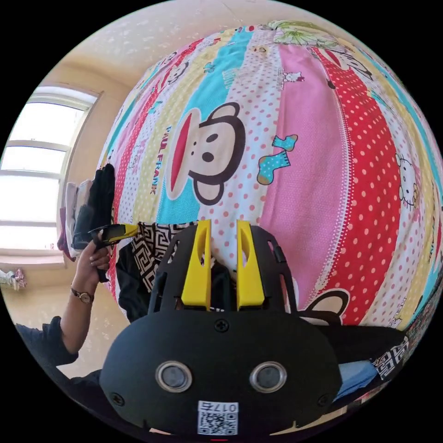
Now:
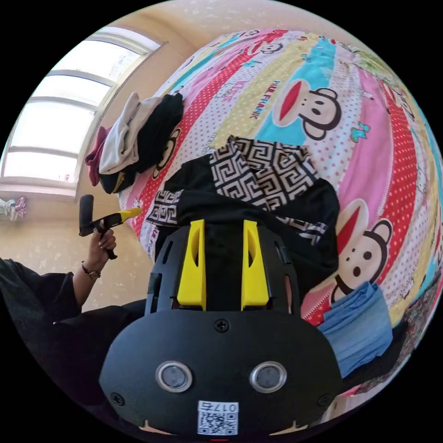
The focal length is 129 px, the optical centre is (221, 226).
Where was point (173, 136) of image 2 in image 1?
[112, 215]
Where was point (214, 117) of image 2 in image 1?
[129, 196]
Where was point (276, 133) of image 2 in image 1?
[171, 210]
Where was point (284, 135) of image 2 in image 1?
[178, 211]
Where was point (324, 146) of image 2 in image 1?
[221, 210]
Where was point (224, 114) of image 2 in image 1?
[134, 191]
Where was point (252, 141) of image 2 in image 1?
[153, 226]
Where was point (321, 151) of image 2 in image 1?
[219, 221]
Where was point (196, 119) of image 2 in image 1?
[120, 198]
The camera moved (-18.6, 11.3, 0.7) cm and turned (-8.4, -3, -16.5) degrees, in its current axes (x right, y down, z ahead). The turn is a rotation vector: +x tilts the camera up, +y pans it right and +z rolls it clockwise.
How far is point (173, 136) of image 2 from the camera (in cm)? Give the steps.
Match in image 1: (112, 215)
Lens distortion: too large to triangulate
Depth by eye ≈ 37.9 cm
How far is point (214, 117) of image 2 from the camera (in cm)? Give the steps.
Match in image 1: (129, 196)
Lens distortion: too large to triangulate
Depth by eye ≈ 29.5 cm
